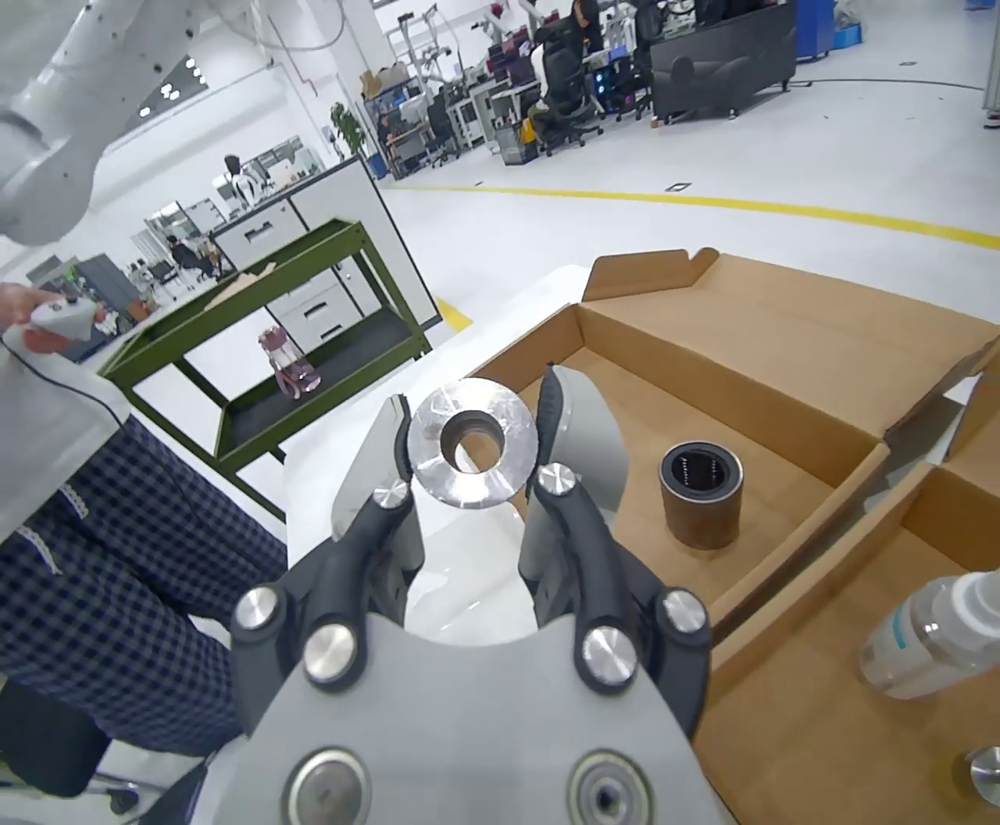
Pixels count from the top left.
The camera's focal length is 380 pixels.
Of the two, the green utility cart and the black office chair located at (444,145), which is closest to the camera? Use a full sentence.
For the green utility cart versus the black office chair located at (444,145), closer to the camera is the green utility cart.

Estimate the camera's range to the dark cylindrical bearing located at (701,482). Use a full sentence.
From where the picture was taken, the dark cylindrical bearing located at (701,482) is about 26.6 cm away.

